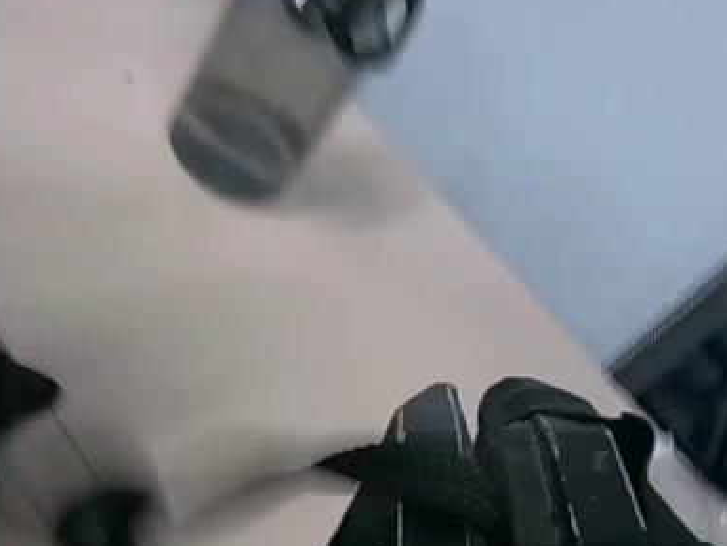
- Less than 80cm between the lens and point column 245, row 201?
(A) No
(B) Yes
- B
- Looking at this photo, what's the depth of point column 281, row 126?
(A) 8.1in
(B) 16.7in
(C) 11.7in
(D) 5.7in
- B
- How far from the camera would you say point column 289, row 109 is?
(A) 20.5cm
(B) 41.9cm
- B
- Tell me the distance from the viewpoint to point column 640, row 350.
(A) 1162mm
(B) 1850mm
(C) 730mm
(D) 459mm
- C
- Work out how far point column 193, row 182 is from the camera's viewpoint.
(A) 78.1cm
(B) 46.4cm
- B
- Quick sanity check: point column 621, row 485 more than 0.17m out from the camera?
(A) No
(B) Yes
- A
